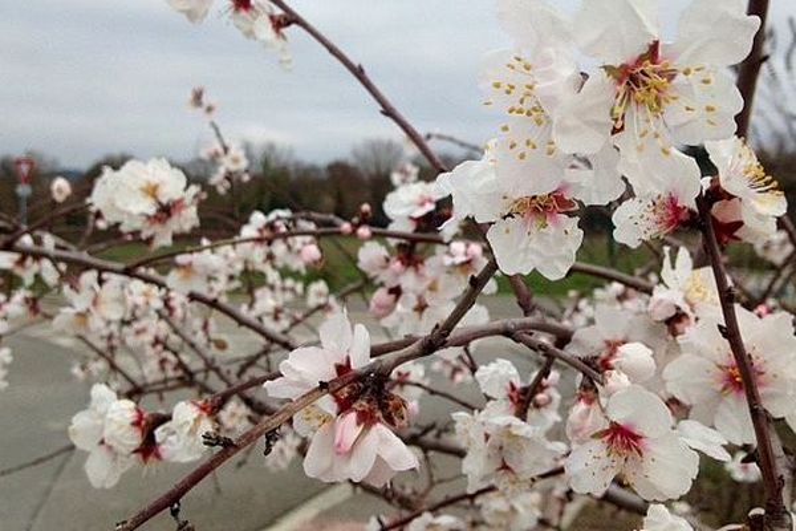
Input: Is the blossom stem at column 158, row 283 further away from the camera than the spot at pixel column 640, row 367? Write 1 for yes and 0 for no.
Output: 1
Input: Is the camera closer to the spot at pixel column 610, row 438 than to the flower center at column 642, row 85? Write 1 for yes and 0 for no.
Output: 0
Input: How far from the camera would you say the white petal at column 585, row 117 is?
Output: ~12.3 inches
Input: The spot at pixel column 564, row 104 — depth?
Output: ~12.1 inches
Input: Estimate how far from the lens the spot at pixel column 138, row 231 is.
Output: ~32.6 inches
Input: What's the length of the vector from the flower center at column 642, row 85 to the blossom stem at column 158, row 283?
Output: ~13.8 inches
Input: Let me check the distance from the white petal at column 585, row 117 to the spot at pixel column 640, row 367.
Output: ~4.9 inches
